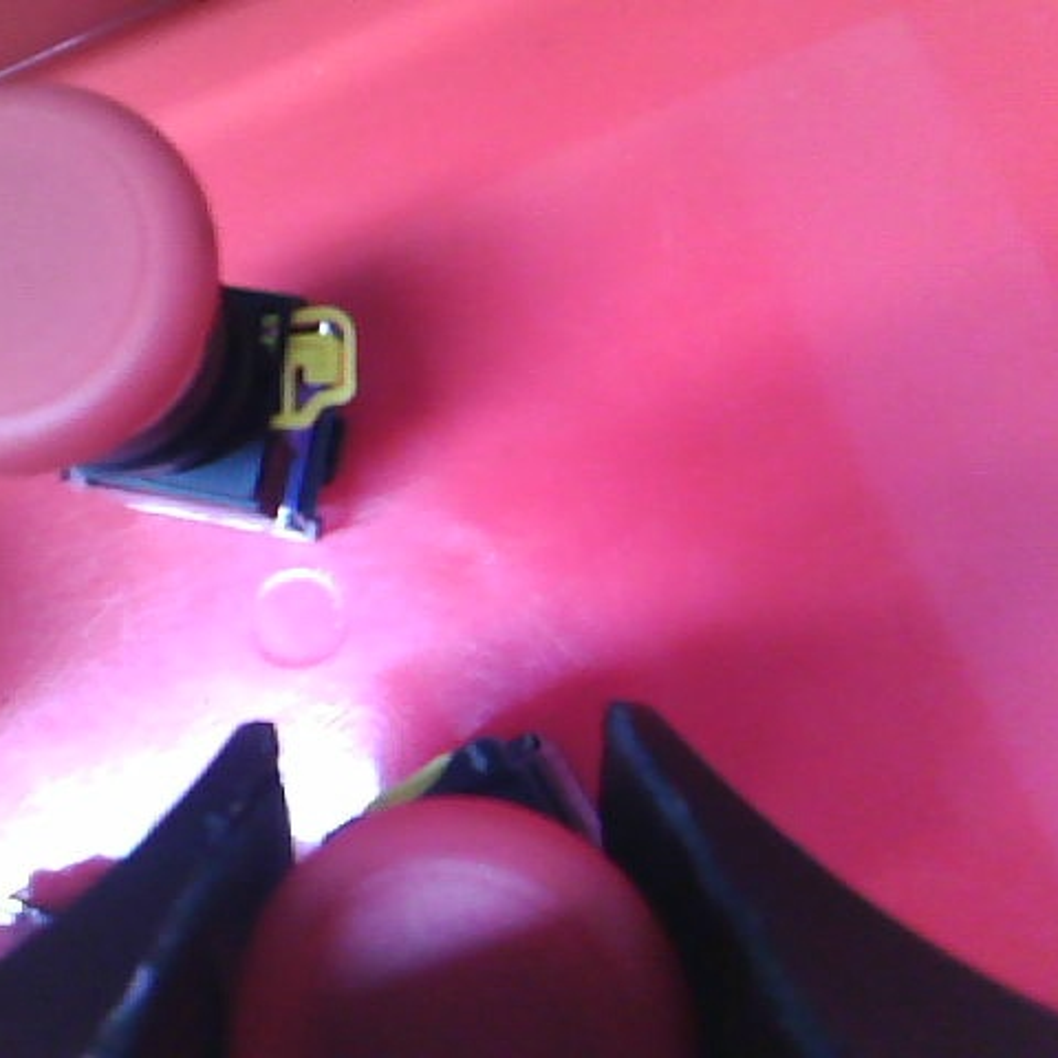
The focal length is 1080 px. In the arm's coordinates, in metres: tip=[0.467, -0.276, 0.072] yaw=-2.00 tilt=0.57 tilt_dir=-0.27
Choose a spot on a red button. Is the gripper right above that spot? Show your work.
Red button: pixel (463, 926)
Going straight down, the gripper lands at: (462, 801)
Gap right in the image ≈ 0.003 m
Gap up in the image ≈ -0.007 m
Image right, in the arm's axes = (cos(yaw), sin(yaw)) = (cos(-2.00), sin(-2.00)) = (-0.416, -0.909)
Image up, in the arm's axes = (-sin(yaw), cos(yaw)) = (0.909, -0.416)
Move = gap right × image right + gap up × image up = 0.003 × (-0.416, -0.909) + (-0.007) × (0.909, -0.416) = (-0.008, 0.000) m
New position = tip + move = (0.467, -0.276) + (-0.008, 0.000) = (0.459, -0.276) m
Distance to move = √((-0.008)² + 0.000²) = 0.008 m
Lined up (within 0.02 m)? 0.008 < 0.02, so yes
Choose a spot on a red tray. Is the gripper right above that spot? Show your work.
Red tray: pixel (792, 331)
Going straight down, the gripper lands at: (462, 801)
Gap right in the image ≈ 0.048 m
Gap up in the image ≈ 0.066 m
Image right, in the arm's axes = (cos(yaw), sin(yaw)) = (cos(-2.00), sin(-2.00)) = (-0.416, -0.909)
Image up, in the arm's axes = (-sin(yaw), cos(yaw)) = (0.909, -0.416)
Move = gap right × image right + gap up × image up = 0.048 × (-0.416, -0.909) + 0.066 × (0.909, -0.416) = (0.040, -0.071) m
New position = tip + move = (0.467, -0.276) + (0.040, -0.071) = (0.507, -0.347) m
Distance to move = √(0.040² + (-0.071)²) = 0.081 m
Lined up (within 0.02 m)? 0.081 ≥ 0.02, so no
